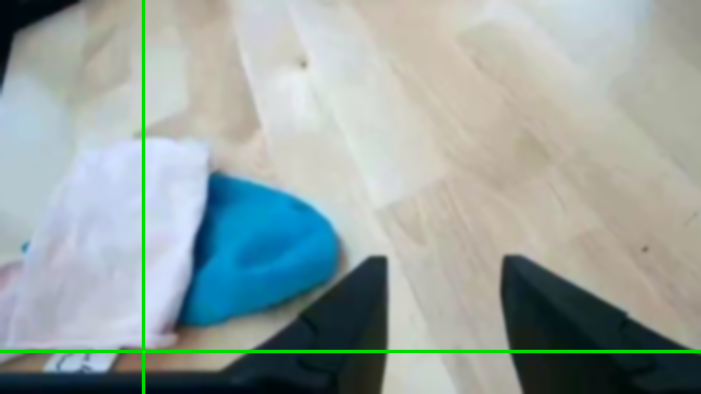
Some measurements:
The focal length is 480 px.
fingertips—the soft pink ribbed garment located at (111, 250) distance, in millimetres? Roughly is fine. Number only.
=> 199
